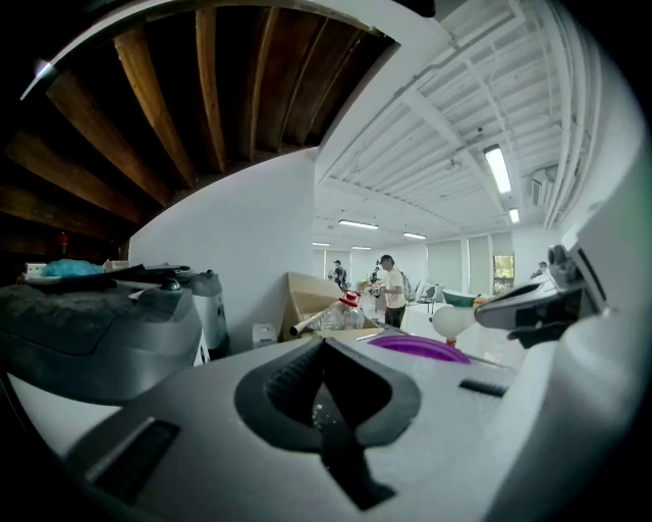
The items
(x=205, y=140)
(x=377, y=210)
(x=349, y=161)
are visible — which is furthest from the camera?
(x=377, y=210)

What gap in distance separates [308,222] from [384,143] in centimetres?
132.3

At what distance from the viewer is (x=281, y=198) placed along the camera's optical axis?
135.7 cm

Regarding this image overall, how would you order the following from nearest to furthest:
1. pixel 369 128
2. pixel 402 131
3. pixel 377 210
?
1. pixel 369 128
2. pixel 402 131
3. pixel 377 210

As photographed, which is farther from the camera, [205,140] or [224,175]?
[224,175]

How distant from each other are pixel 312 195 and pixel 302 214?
0.253 m

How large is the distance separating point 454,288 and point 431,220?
259.2 cm

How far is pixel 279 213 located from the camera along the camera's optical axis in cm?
135.4

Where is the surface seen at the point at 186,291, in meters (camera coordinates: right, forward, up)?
(-0.313, 0.280, -0.068)

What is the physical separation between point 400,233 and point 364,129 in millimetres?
4288

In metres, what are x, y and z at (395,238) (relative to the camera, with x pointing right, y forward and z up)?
(2.524, 5.076, 0.821)

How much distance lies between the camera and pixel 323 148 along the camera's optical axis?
1.355 m

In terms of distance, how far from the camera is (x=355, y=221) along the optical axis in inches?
150.42

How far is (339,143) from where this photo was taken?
4.185 feet

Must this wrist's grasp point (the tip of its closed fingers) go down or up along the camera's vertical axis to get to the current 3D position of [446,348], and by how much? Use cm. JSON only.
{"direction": "down", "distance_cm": 8.7}

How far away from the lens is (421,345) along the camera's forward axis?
22.8 centimetres

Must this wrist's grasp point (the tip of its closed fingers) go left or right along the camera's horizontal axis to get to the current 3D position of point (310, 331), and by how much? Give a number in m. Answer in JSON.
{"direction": "left", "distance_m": 0.075}

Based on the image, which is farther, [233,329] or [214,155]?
[233,329]

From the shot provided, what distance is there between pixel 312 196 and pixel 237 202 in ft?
2.394

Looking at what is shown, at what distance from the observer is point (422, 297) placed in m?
4.547

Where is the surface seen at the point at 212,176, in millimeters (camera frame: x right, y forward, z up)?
(-938, 1030, 712)

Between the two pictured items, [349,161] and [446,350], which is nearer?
[446,350]

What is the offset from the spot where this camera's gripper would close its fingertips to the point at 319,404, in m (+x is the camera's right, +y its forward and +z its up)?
(-0.018, 0.153, -0.259)

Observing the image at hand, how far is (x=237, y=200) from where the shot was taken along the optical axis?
1169 mm

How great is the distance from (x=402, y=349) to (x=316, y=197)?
308.2 centimetres

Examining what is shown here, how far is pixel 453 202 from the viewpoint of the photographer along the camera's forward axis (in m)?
2.615

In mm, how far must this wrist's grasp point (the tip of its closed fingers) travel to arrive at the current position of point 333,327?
827
